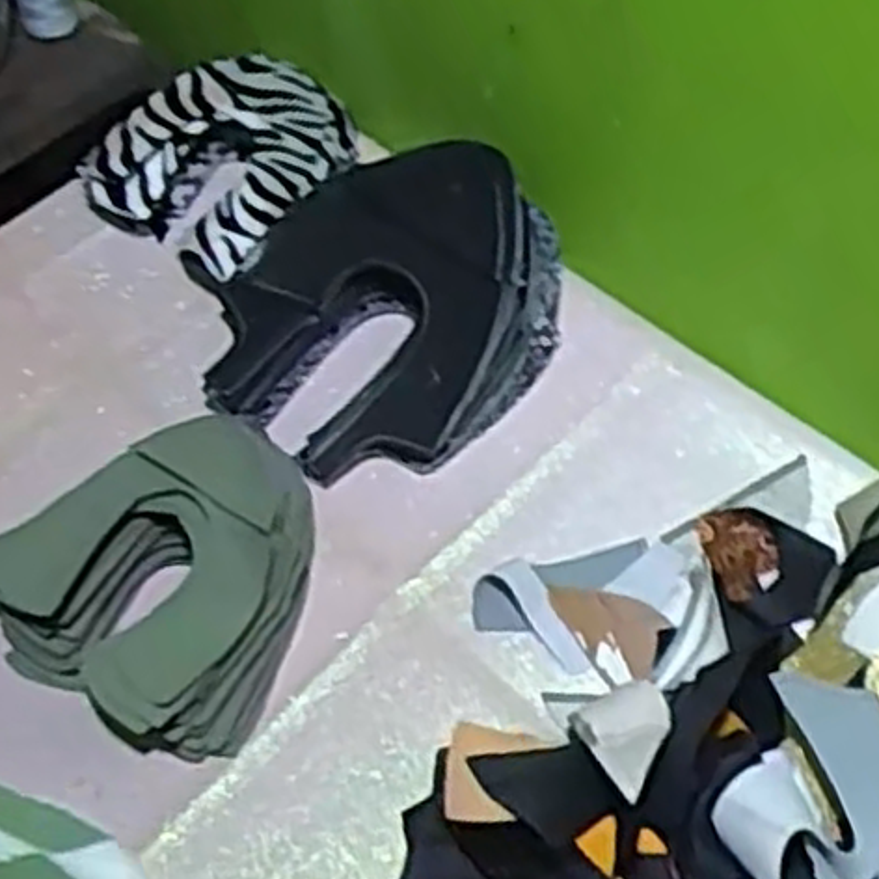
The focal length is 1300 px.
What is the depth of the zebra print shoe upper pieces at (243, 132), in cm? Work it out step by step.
Edges: (130, 235), (303, 71)
Real size ≈ 17.2 cm
Apparent size = sqrt((303 - 130)^2 + (235 - 71)^2) = 238 px
Distance = focal length * real size / apparent size = 1300 * 17.2 / 238 = 93.9 cm
